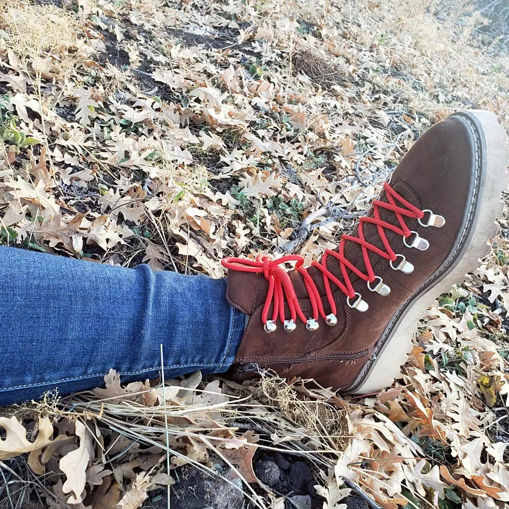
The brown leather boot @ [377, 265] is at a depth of 0.44m.
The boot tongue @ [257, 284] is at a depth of 0.41m.
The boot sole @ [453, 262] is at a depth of 0.41m.
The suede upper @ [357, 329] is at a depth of 0.43m.
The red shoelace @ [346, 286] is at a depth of 0.43m.
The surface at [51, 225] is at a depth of 0.44m.
